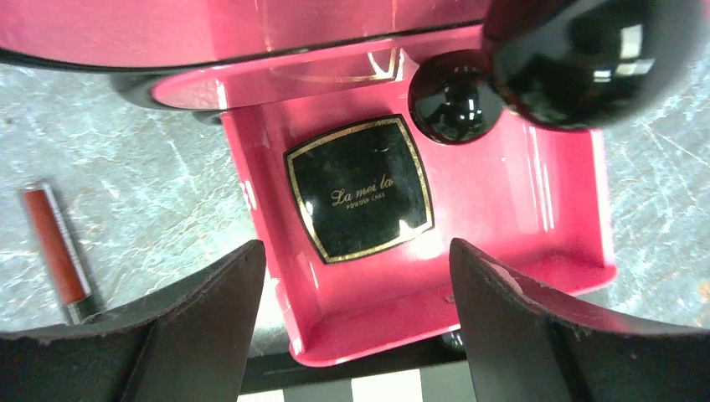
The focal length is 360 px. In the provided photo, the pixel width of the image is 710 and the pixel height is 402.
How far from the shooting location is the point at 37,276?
0.201 m

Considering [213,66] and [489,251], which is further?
[489,251]

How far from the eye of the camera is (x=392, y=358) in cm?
19.3

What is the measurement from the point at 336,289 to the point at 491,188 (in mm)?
106

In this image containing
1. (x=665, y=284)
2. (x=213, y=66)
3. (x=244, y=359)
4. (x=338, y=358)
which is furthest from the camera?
(x=665, y=284)

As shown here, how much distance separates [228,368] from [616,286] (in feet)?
0.793

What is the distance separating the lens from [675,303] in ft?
0.782

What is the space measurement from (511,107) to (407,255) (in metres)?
0.152

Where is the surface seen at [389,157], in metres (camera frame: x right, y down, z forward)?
(0.014, -0.022, 0.178)

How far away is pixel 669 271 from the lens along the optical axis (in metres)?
0.235

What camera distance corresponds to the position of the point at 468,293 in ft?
0.396

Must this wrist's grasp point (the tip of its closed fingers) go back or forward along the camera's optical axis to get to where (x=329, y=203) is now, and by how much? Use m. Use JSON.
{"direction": "forward", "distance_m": 0.029}

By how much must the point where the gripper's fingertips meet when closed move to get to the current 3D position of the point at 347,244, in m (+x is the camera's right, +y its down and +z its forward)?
(-0.005, 0.003, 0.034)

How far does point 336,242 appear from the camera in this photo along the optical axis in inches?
7.18

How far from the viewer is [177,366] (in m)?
0.077

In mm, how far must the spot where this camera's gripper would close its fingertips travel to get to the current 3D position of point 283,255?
49

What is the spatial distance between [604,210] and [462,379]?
0.374ft

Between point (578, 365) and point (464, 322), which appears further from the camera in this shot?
point (464, 322)

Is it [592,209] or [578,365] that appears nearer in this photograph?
[578,365]

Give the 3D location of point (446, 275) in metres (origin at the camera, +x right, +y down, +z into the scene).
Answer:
(0.050, 0.043, 0.212)

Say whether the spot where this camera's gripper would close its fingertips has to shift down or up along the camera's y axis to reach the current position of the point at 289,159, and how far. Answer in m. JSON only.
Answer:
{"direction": "up", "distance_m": 0.039}

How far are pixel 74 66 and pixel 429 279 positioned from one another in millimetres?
186

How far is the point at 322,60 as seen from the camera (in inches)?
3.70

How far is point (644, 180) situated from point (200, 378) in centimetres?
26.4

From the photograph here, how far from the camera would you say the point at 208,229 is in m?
0.206

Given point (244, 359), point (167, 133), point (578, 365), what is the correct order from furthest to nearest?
1. point (167, 133)
2. point (244, 359)
3. point (578, 365)

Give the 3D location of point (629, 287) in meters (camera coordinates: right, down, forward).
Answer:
(0.175, 0.056, 0.234)
